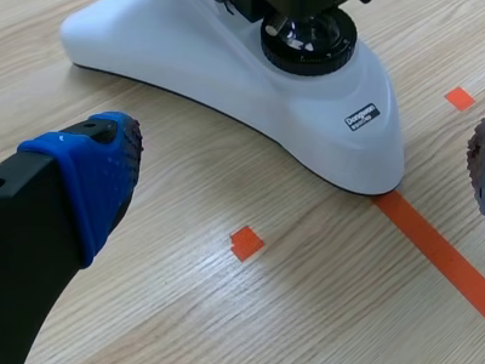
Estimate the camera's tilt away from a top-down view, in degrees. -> 31
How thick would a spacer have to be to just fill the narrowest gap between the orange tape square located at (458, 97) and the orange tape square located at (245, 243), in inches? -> 7.8
